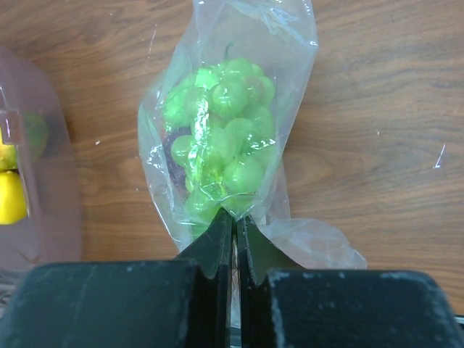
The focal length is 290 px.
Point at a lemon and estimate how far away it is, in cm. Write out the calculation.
Position in the image: (13, 210)
Opposite edges: (13, 172), (13, 223)
Size in the image = 223 - 172 = 51 px
True size ≈ 8.2 cm
Depth = focal length · true size / size in the image = 290 · 8.2 / 51 = 46.6 cm
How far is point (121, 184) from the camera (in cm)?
41.0
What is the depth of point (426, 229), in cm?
29.2
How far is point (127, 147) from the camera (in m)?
0.391
